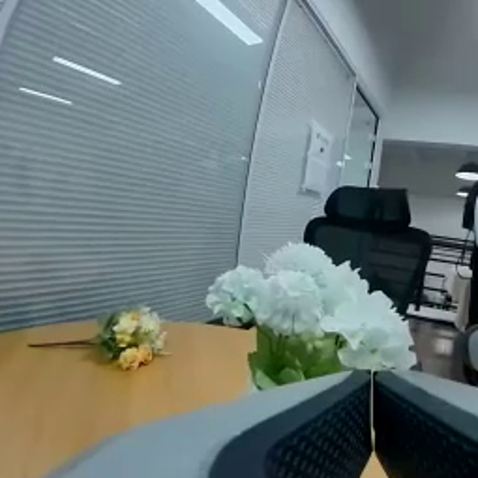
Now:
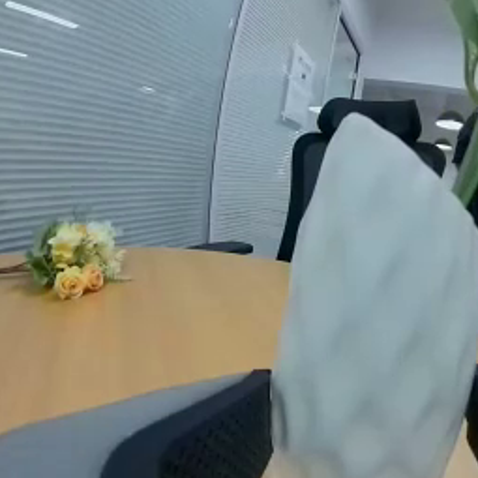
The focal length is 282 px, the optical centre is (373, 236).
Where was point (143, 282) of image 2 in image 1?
[181, 356]
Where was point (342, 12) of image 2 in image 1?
[358, 82]
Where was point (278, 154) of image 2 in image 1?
[297, 223]
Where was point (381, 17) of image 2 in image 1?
[398, 80]
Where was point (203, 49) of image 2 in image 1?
[229, 141]
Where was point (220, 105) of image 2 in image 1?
[245, 187]
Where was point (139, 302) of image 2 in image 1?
[179, 374]
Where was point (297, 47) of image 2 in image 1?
[314, 124]
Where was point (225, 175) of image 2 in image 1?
[250, 245]
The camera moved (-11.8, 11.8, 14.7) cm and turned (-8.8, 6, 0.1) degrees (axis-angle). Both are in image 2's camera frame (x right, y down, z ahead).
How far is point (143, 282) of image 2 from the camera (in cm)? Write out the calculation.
In image 1: (181, 356)
Lens distortion: too large to triangulate
Estimated depth ≈ 38.4 cm
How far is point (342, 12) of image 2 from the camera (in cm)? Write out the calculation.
In image 1: (358, 82)
Lens distortion: too large to triangulate
Estimated depth ≈ 203.2 cm
